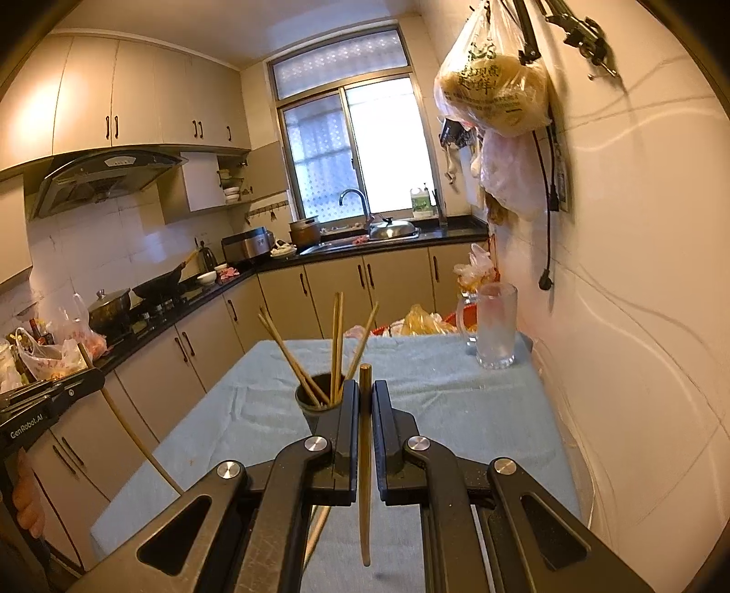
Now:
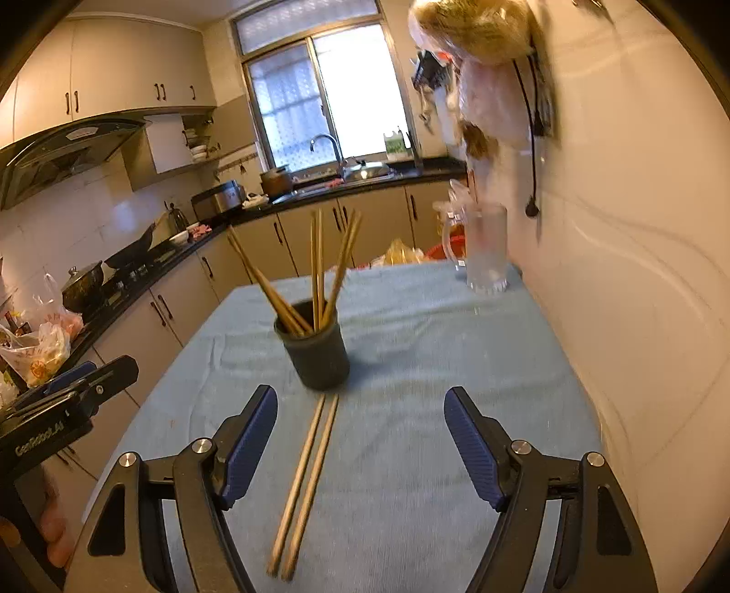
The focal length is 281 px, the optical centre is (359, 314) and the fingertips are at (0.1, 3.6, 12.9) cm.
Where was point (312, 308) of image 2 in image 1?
[330, 383]
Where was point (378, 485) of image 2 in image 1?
[374, 538]
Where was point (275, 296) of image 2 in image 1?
[297, 367]
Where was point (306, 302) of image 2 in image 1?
[325, 375]
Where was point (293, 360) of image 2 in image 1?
[309, 424]
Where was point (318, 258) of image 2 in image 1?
[338, 337]
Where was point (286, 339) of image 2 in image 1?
[305, 409]
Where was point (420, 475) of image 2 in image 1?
[411, 534]
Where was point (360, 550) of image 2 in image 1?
[351, 589]
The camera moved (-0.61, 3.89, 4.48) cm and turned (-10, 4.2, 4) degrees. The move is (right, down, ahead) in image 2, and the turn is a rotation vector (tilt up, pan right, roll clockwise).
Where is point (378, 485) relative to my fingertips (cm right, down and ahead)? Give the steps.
Match in image 1: (374, 538)
Lens distortion: too large to triangulate
Depth ≈ 24.6 cm
Right of the camera ≈ 2.0 cm
Down from the camera ≈ 17.3 cm
From the fingertips = (right, down, depth) − fingertips = (2.0, 17.3, 24.6) − (0.1, 3.6, 12.9) = (1.9, 13.7, 11.7) cm
Between the fingers? no
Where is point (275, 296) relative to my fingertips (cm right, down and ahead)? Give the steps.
Match in image 1: (297, 367)
Lens distortion: too large to triangulate
Depth ≈ 35.4 cm
Right of the camera ≈ -10.9 cm
Down from the camera ≈ -2.4 cm
From the fingertips = (right, down, depth) − fingertips = (-10.9, -2.4, 35.4) − (0.1, 3.6, 12.9) = (-11.0, -6.0, 22.5) cm
Between the fingers? no
